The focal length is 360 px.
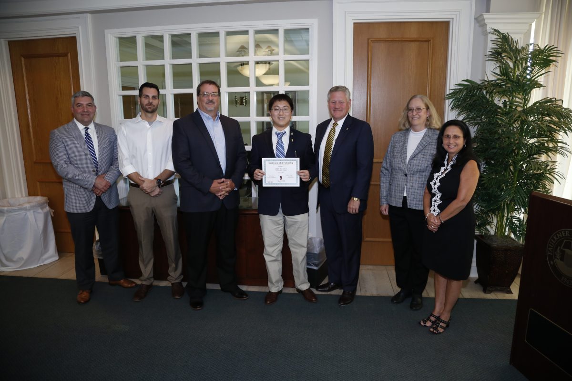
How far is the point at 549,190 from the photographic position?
2.92m

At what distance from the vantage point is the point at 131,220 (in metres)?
3.34

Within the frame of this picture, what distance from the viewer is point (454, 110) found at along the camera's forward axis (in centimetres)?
335

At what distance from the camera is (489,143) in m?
2.89

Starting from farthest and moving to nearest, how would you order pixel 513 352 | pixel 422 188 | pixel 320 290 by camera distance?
1. pixel 320 290
2. pixel 422 188
3. pixel 513 352

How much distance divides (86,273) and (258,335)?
1682 mm

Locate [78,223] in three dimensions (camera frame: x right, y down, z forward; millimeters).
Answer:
(-1742, 279, 2988)

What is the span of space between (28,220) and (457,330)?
417 centimetres

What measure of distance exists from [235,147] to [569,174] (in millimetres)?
3092

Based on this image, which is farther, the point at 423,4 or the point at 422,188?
the point at 423,4

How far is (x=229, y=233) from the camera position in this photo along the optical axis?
2.95 m

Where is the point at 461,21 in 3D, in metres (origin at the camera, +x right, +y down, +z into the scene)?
(1.61, -1.56, 3.27)

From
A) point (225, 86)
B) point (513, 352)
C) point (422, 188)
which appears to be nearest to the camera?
point (513, 352)

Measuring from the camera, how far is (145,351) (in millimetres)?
2289

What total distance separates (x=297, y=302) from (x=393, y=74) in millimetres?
2362

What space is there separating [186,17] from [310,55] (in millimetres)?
1346

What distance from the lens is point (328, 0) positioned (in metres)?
3.42

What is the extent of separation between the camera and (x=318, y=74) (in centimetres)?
353

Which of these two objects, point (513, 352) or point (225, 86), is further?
point (225, 86)

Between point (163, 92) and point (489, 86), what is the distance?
312 centimetres

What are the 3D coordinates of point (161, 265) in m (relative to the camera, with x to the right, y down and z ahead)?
(-1.19, 0.72, 3.40)

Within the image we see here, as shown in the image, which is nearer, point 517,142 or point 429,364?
point 429,364

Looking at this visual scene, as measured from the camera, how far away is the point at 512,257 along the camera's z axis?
9.89ft
